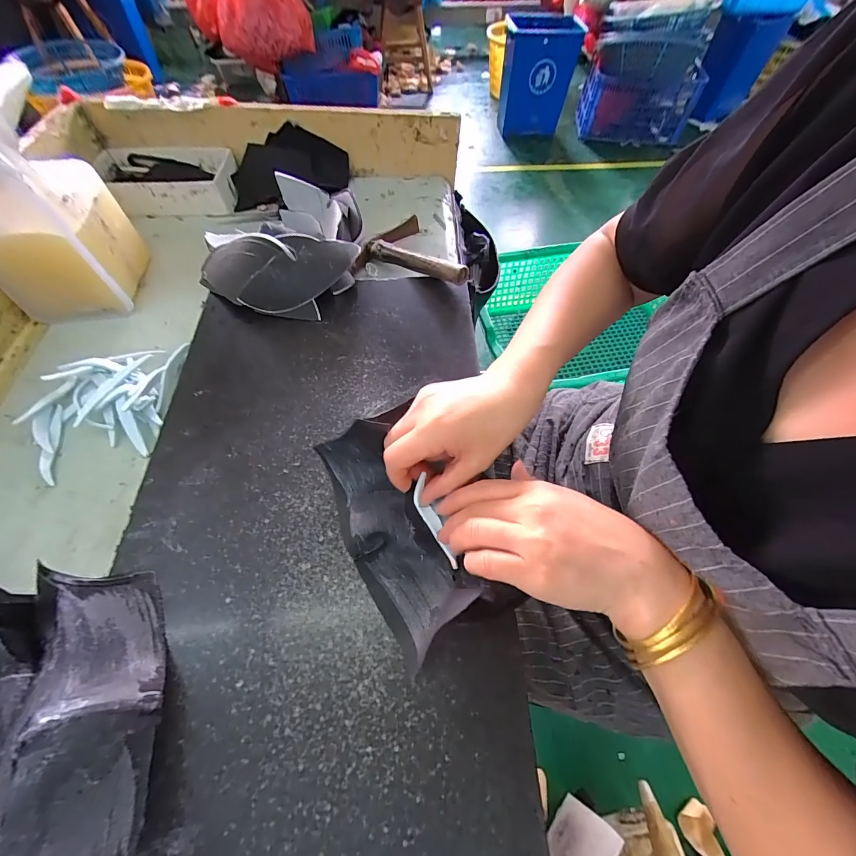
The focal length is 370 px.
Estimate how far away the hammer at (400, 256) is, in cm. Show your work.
Edge pixels: (352, 265), (469, 278)
True size parallel to the image plane ~ 14.7 cm
Apparent size = sqrt((469 - 352)**2 + (278 - 265)**2) = 118 px
Distance = focal length * true size / apparent size = 370 * 14.7 / 118 = 46.1 cm
